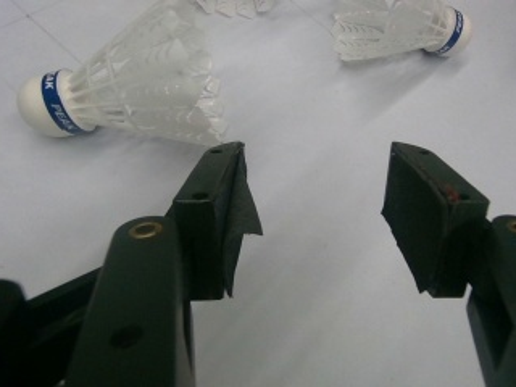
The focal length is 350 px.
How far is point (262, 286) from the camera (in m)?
0.149
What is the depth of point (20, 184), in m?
0.145
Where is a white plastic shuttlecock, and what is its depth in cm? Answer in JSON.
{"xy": [378, 29], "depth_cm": 21.9}
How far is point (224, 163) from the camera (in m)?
0.095
